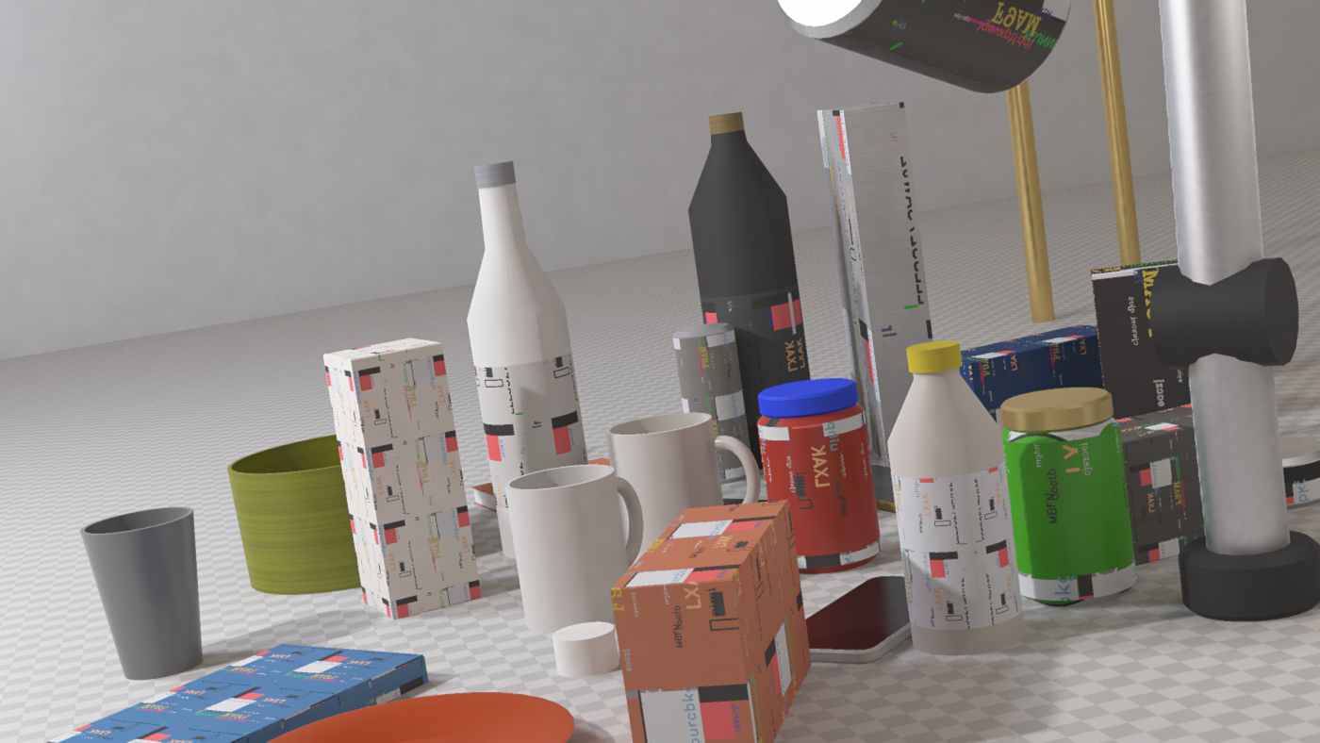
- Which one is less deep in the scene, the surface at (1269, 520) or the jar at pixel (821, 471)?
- The surface at (1269, 520)
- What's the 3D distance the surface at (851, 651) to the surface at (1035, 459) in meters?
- About 0.16 m
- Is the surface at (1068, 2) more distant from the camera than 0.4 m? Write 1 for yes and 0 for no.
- 1
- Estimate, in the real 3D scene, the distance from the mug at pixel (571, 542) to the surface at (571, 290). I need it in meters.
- About 2.47 m
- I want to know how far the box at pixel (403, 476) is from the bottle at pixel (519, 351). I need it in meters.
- About 0.16 m
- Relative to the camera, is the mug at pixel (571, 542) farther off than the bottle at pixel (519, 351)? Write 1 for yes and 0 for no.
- 0
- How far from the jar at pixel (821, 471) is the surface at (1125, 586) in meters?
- About 0.23 m
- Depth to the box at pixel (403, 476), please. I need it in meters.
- About 1.35 m
